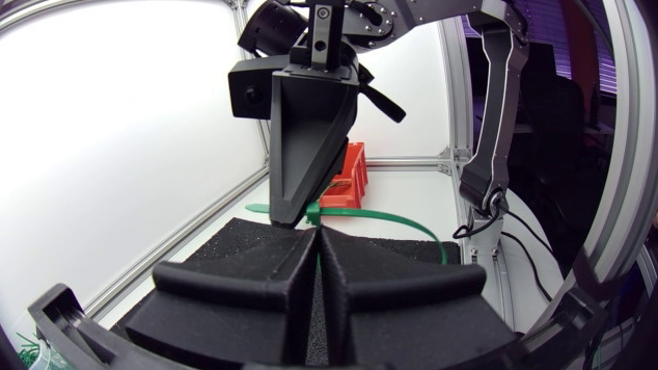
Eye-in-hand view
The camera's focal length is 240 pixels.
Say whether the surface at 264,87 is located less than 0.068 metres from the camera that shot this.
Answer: No
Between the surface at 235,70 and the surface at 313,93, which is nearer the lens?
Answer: The surface at 313,93
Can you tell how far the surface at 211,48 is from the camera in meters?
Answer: 0.643 metres
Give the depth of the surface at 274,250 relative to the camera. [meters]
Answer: 0.065 metres
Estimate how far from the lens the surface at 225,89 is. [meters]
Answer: 0.739 metres
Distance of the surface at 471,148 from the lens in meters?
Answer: 0.633 metres
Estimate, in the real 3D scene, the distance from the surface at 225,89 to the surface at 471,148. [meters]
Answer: 0.857 metres
